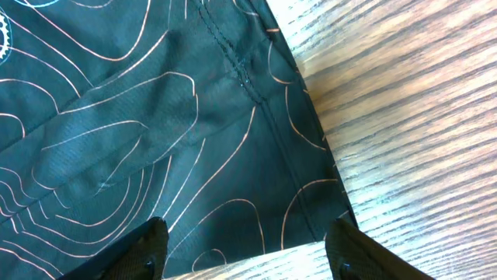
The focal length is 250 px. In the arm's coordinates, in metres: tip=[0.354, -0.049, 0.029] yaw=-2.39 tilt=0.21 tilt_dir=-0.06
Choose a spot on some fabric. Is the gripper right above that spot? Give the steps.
Fabric: at (159, 124)
Spot straight below the gripper: (256, 188)
Offset right in the image: about -0.051 m
Offset up in the image: about 0.032 m
Image right, in the arm's axes = (cos(yaw), sin(yaw)) = (cos(-2.39), sin(-2.39)) = (-0.731, -0.683)
Image up, in the arm's axes = (-sin(yaw), cos(yaw)) = (0.683, -0.731)
Move = offset right * image right + offset up * image up = -0.051 * (-0.731, -0.683) + 0.032 * (0.683, -0.731) = (0.059, 0.011) m
Target = tip + move = (0.354, -0.049) + (0.059, 0.011) = (0.413, -0.038) m
Distance to move = sqrt(0.059^2 + 0.011^2) = 0.060 m
Lined up (within 0.02 m)? 0.060 >= 0.02, so no
